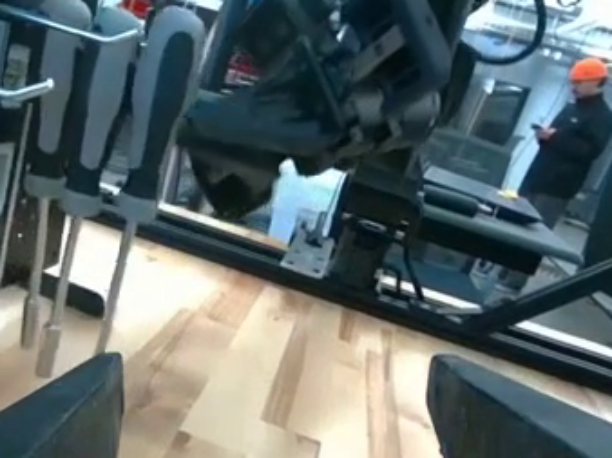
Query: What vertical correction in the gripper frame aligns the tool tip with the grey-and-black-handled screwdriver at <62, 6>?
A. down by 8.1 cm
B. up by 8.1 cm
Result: B
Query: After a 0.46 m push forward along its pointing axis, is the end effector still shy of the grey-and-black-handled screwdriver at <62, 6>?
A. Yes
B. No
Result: B
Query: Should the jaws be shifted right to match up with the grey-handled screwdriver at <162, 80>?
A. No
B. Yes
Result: A
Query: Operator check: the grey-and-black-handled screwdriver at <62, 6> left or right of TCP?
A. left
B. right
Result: A
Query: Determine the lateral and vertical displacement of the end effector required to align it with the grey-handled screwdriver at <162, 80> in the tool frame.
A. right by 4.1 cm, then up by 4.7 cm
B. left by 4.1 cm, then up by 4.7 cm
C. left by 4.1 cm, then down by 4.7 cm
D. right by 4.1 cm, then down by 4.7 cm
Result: B
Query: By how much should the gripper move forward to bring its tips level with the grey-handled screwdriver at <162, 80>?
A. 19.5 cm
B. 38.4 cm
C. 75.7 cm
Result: A
